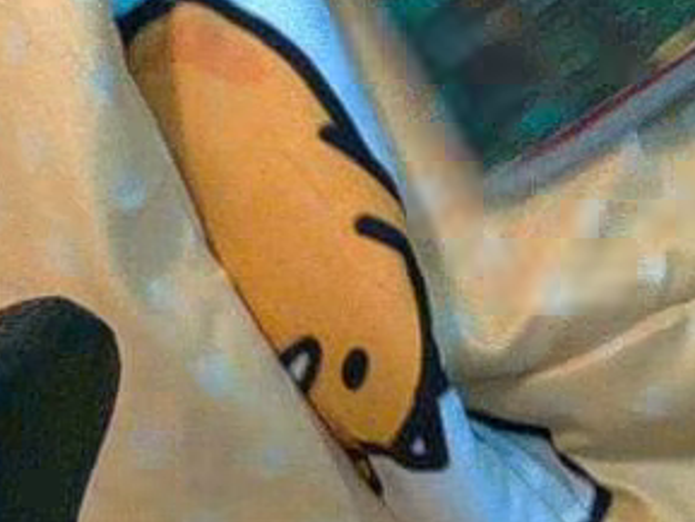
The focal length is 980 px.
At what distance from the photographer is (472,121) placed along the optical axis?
0.289 metres

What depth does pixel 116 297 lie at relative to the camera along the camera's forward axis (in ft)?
0.765

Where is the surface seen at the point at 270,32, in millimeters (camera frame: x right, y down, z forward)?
(-21, -61, 266)

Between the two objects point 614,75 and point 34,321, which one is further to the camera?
point 614,75

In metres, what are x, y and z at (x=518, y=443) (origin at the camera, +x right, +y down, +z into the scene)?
(0.052, 0.056, 0.299)

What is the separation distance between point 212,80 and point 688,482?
183mm

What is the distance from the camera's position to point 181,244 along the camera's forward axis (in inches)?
9.57

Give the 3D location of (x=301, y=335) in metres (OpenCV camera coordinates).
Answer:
(-0.012, 0.019, 0.251)

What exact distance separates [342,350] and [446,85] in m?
0.092

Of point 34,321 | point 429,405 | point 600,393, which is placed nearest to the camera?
point 34,321

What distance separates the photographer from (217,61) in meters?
0.262

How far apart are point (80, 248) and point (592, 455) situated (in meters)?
0.168

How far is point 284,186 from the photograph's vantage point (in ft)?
0.827

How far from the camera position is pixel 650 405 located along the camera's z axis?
284mm

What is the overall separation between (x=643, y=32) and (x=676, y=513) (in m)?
0.144

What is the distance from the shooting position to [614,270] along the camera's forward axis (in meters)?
0.272

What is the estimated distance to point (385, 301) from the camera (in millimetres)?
244

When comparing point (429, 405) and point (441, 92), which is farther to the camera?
point (441, 92)

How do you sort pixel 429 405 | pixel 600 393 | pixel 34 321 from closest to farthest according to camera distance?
pixel 34 321 < pixel 429 405 < pixel 600 393

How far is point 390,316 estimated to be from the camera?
9.56 inches

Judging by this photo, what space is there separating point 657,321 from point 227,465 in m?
0.126

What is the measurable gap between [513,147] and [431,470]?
0.096 m

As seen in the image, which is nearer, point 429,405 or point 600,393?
point 429,405
